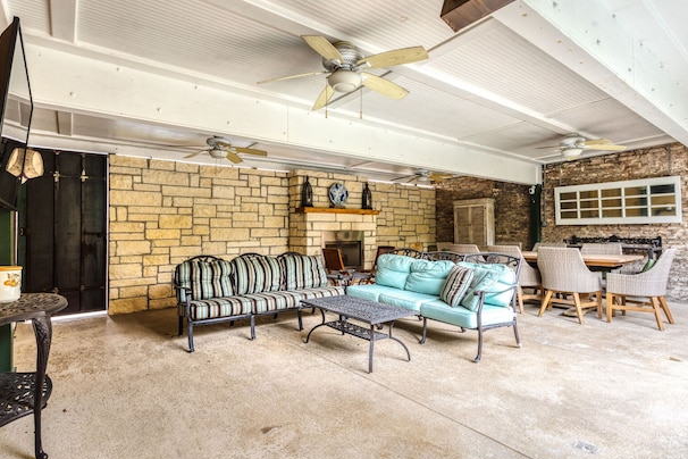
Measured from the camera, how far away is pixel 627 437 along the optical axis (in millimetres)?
2011

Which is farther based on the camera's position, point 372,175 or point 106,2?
point 372,175

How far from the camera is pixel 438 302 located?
3.71 meters

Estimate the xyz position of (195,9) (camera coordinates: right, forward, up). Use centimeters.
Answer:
(-95, 238, 140)

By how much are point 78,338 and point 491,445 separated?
14.1 feet

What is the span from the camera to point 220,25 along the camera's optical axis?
2547 millimetres

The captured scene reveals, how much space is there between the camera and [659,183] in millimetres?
5895

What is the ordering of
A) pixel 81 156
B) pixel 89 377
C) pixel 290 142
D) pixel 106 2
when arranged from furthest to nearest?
pixel 81 156, pixel 290 142, pixel 89 377, pixel 106 2

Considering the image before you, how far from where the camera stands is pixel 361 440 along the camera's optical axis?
6.62 ft

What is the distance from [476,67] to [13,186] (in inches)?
139

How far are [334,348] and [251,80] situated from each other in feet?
8.75

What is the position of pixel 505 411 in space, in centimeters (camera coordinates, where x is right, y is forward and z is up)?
(102, 232, -115)

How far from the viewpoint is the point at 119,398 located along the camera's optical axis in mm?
2565

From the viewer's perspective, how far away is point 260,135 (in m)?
3.91

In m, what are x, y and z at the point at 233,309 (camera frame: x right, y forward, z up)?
(-1.17, 3.89, -0.85)

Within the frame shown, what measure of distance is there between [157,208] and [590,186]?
292 inches

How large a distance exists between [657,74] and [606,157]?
3803 millimetres

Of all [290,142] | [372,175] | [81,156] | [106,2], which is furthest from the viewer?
[372,175]

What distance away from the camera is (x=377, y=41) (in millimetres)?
2720

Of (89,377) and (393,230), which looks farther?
(393,230)

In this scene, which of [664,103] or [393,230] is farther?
[393,230]

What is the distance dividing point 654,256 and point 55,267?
29.4ft

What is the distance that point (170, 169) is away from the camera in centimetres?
589
